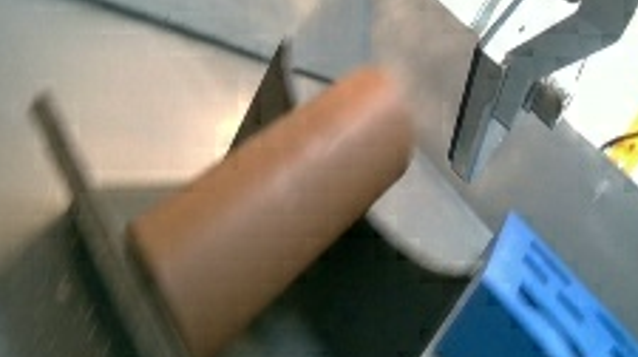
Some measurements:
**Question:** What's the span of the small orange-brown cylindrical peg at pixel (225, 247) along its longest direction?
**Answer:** 10.0cm

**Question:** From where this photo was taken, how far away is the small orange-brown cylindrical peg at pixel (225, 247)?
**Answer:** 12.8cm

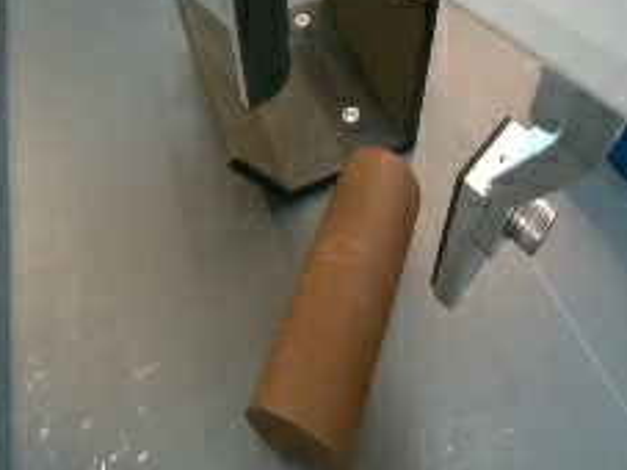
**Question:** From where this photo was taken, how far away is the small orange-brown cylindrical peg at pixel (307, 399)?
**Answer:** 14.5cm

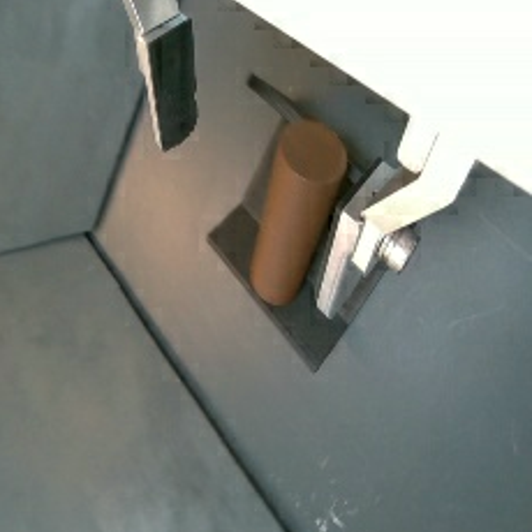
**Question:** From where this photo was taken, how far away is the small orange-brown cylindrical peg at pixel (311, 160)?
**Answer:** 20.3cm

